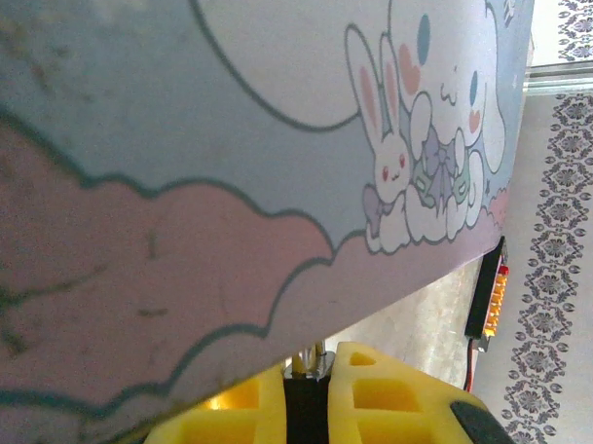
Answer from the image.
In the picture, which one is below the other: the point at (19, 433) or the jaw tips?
In the picture, the point at (19, 433) is below the jaw tips.
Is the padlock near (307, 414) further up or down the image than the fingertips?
The padlock near (307, 414) is further down in the image.
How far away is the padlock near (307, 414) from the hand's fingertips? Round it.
3cm in a straight line.
